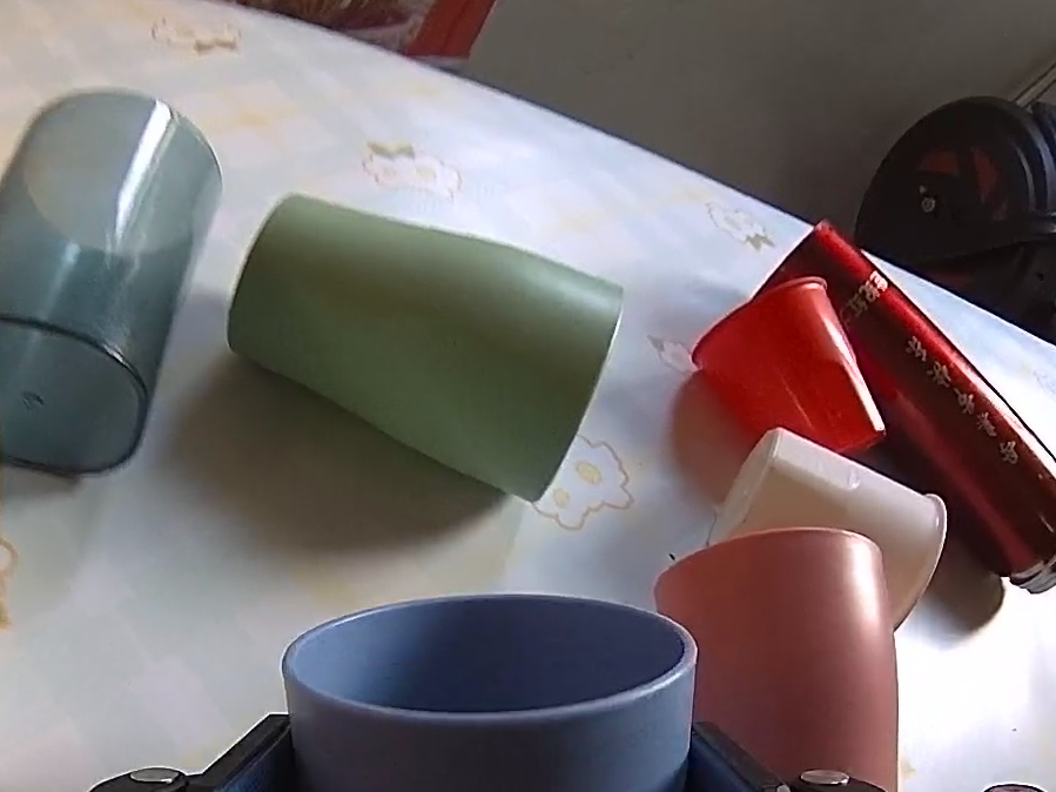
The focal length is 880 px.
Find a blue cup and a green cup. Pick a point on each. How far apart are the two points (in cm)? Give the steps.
Blue cup: pixel (488, 753), depth ≈ 10.2 cm
Green cup: pixel (461, 346), depth ≈ 23.1 cm
Offset in the image plane ≈ 7.6 cm
Depth offset = 23.1 − 10.2 = 12.9 cm
Straight-line distance = √(offset in the image plane² + depth offset²) = √(7.6² + 12.9²) = 15.0 cm
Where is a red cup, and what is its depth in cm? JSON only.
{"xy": [781, 361], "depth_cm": 31.8}
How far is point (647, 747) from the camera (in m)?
0.110
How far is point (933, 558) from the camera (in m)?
0.263
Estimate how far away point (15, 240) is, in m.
0.184
